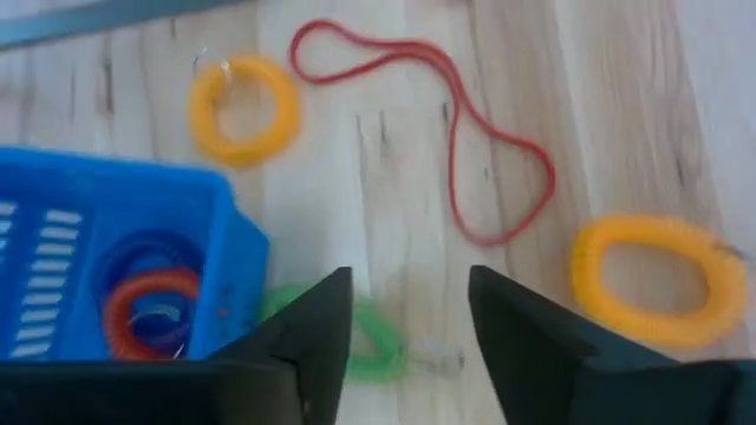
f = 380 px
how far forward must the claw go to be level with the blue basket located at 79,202 About 0.059 m
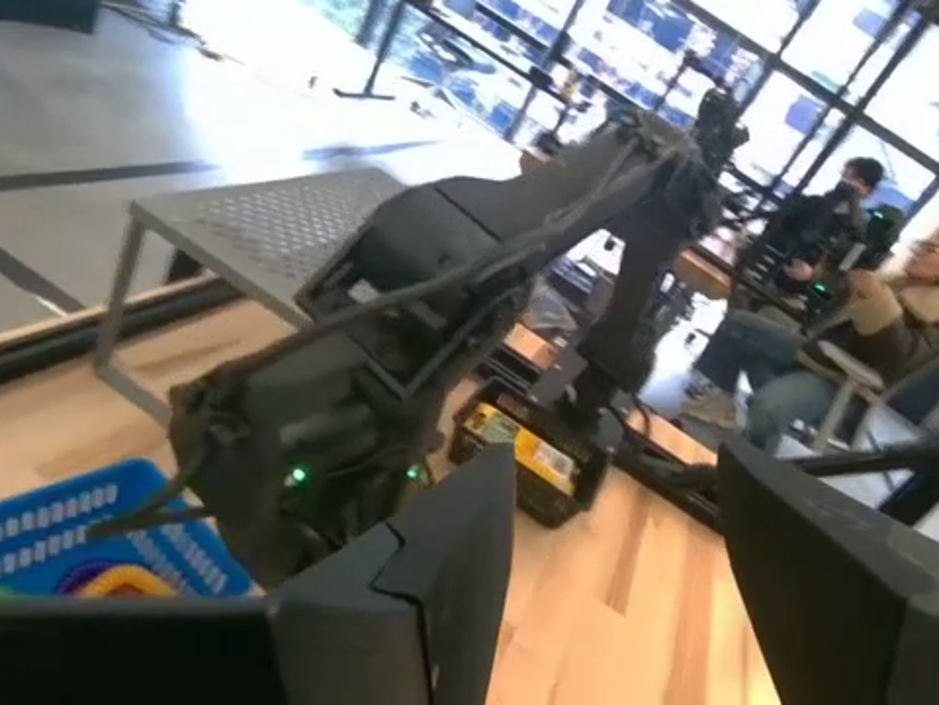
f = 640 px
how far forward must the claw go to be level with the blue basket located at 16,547 About 0.187 m
